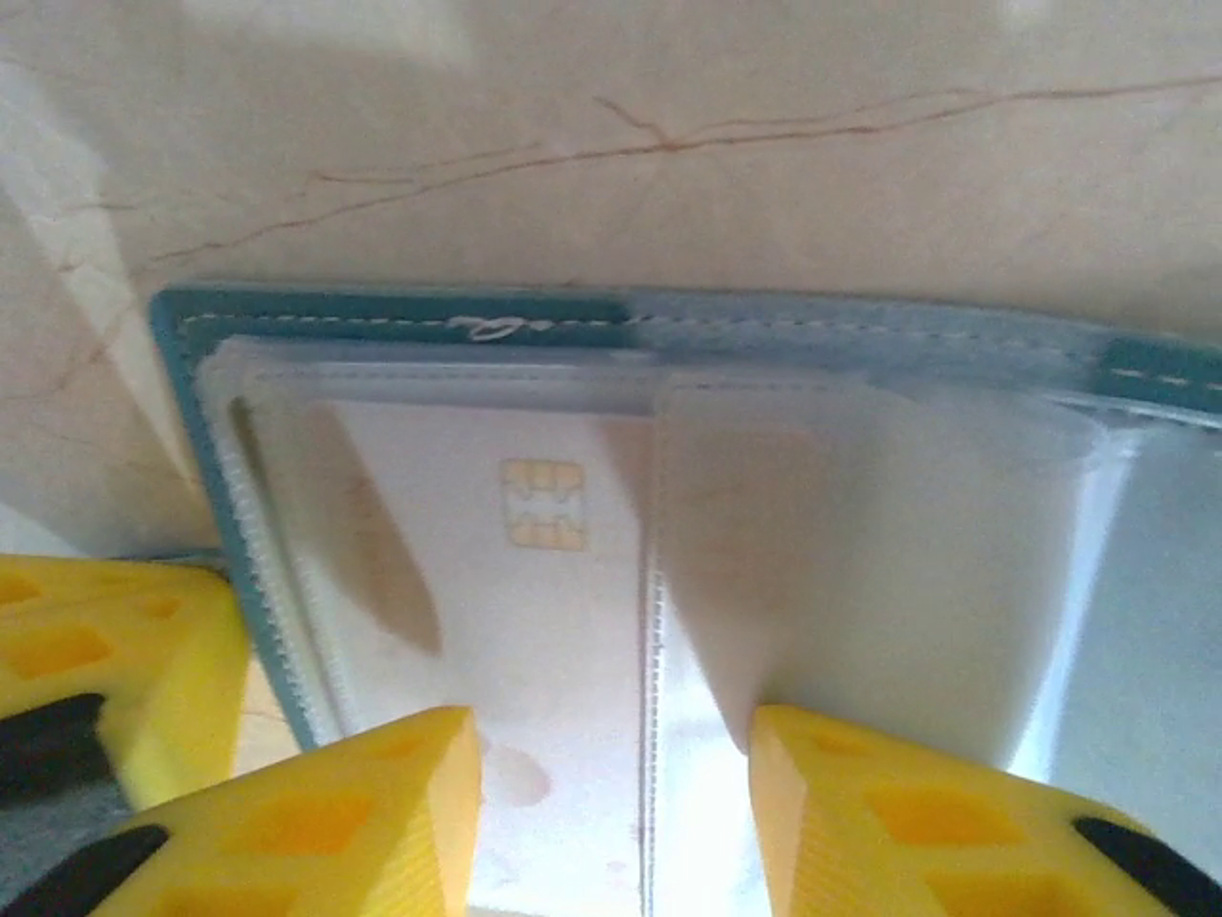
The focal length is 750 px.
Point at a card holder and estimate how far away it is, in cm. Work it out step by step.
Position in the image: (613, 549)
Endpoints: (247, 612), (1198, 612)
Apparent size = 1198 - 247 = 951 px
Actual size ≈ 11.4 cm
Distance from the camera = focal length * actual size / apparent size = 750 * 11.4 / 951 = 9.0 cm
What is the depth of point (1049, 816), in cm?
6.3
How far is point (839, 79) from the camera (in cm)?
6.3
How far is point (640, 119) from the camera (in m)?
0.07
